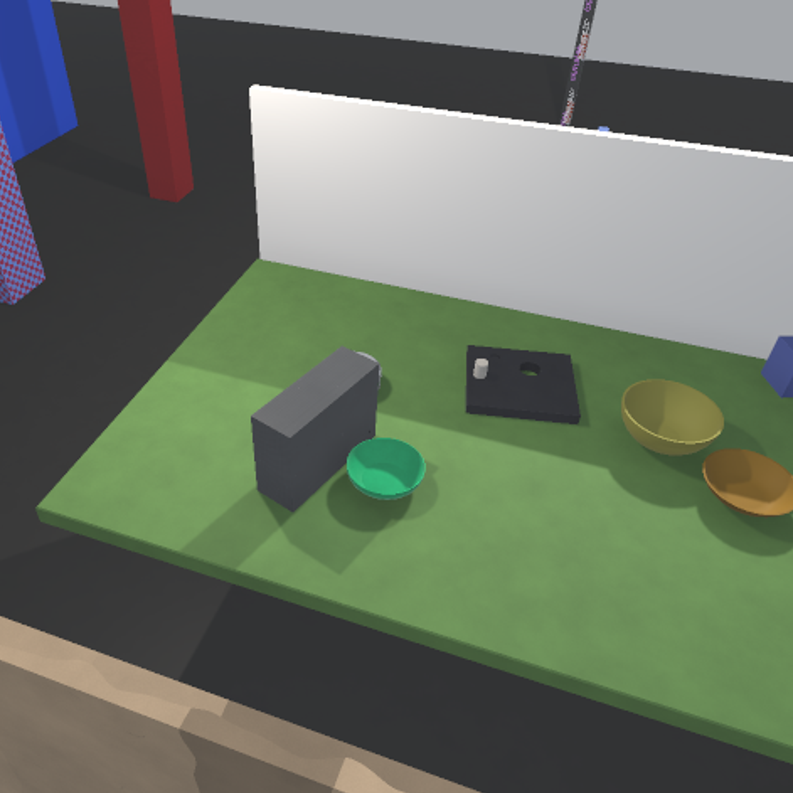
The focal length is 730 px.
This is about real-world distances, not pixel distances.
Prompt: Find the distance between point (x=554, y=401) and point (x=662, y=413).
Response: ~6 in

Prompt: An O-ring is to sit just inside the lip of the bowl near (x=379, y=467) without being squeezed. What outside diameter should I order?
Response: ~4 in

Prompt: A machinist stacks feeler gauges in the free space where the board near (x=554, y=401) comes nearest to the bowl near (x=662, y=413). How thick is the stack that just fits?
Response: ~2 in

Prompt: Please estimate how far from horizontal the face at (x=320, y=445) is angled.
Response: ~90°

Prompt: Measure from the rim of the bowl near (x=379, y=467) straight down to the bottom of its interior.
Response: ~1 in

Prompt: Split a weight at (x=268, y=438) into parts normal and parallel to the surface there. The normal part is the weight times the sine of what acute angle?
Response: ~0°

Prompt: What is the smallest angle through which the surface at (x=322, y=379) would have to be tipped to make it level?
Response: ~0°

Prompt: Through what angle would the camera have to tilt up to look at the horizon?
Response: ~40°

